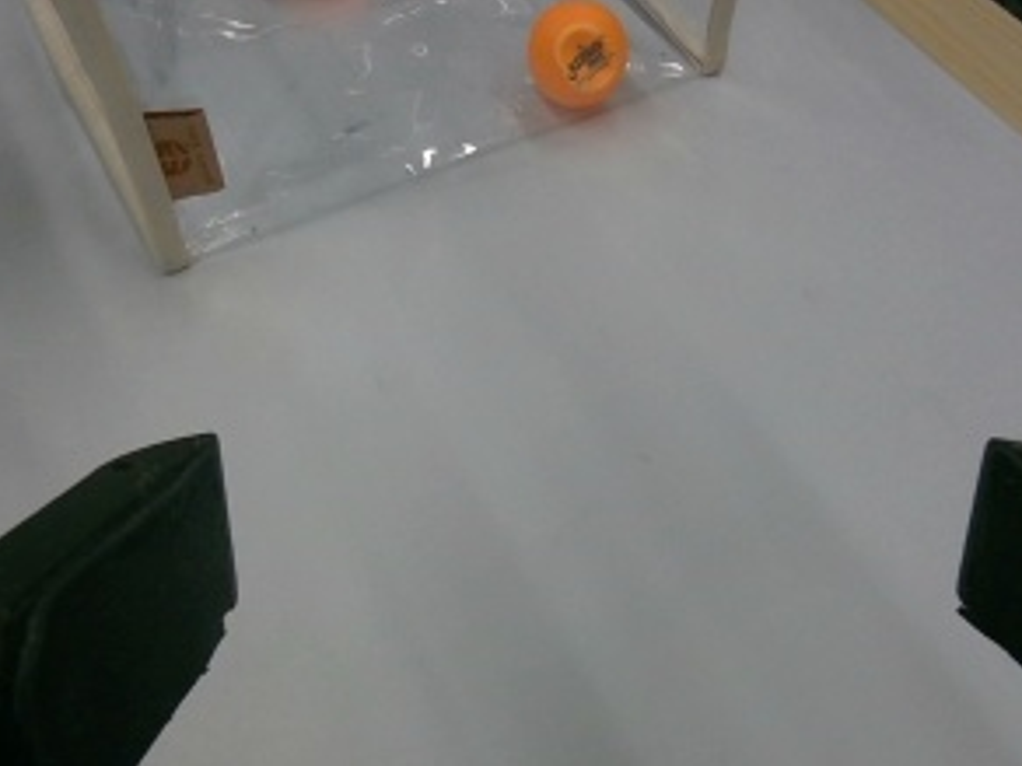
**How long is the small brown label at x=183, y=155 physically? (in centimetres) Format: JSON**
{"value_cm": 2.8}

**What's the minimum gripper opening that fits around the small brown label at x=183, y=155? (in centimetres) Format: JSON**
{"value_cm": 1.7}

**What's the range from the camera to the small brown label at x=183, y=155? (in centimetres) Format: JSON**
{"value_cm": 24.1}

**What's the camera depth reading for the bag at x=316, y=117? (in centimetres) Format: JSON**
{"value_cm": 31.1}

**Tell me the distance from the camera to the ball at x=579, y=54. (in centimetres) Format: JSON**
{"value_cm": 29.6}

